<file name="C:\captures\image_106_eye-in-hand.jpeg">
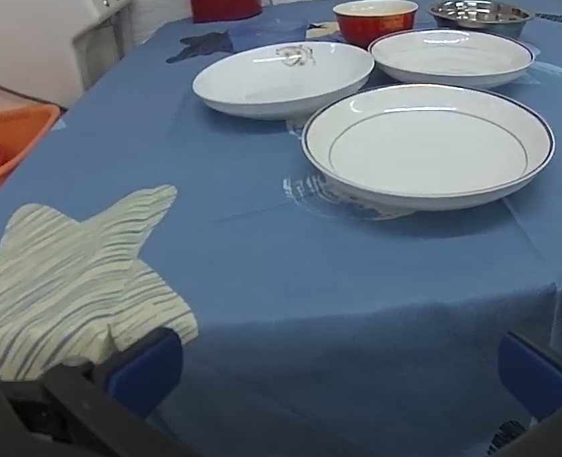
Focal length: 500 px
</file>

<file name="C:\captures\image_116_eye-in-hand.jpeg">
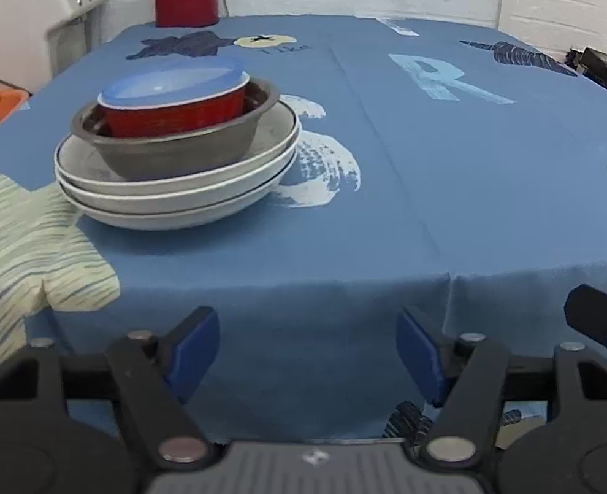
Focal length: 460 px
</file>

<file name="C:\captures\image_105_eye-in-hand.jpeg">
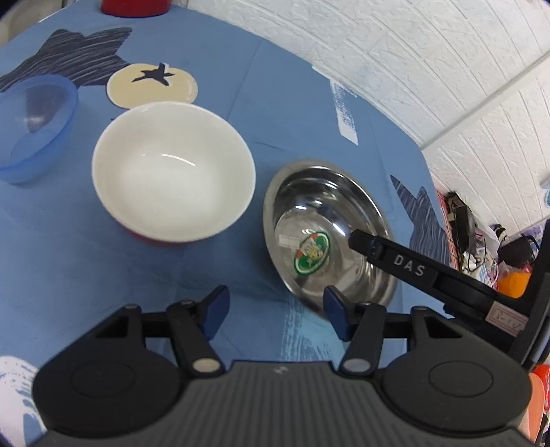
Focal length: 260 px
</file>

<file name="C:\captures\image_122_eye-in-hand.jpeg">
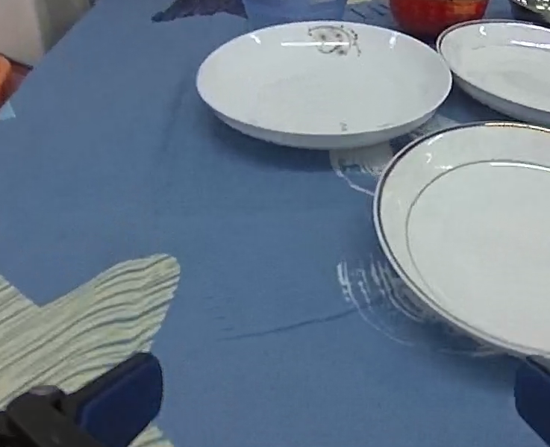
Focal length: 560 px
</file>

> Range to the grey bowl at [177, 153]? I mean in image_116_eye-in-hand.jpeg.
25.8 cm
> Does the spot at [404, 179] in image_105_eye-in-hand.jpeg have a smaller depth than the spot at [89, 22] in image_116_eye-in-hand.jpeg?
Yes
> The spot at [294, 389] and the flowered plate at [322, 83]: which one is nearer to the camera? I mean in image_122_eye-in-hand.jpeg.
The spot at [294, 389]
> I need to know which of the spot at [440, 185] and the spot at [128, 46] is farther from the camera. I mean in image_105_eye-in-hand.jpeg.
The spot at [440, 185]
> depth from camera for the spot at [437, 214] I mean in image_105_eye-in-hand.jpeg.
46.6 cm
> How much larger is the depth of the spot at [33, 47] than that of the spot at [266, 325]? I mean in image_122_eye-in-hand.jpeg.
47.8 cm
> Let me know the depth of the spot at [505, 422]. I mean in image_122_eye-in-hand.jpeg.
20.9 cm
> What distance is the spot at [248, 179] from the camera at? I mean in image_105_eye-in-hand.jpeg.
17.1 cm
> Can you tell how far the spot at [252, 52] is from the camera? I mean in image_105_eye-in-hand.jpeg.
35.7 cm
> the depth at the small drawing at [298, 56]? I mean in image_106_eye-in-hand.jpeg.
55.2 cm
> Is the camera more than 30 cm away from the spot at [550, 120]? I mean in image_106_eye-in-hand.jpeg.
Yes
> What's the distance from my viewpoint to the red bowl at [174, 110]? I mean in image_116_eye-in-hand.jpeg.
26.0 cm
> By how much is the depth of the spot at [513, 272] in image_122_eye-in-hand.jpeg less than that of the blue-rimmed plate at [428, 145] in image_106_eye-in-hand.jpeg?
10.0 cm
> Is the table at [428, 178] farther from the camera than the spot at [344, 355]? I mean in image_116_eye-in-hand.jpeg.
Yes
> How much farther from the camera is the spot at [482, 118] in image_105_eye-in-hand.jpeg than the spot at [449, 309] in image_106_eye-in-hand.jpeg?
22.6 cm
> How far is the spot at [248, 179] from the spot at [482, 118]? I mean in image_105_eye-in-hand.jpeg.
66.9 cm
